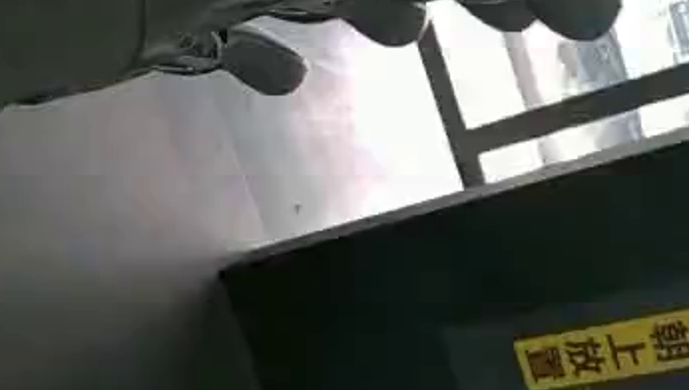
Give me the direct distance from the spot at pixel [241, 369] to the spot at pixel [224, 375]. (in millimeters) Around 16 millimeters.
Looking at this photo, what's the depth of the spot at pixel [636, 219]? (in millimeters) It's 303 millimeters away.
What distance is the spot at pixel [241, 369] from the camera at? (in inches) 14.7 inches, roughly.
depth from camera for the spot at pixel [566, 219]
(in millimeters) It's about 313 millimeters away.
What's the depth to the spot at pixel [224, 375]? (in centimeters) 35.8 centimeters, roughly.
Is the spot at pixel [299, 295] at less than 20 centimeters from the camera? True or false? false
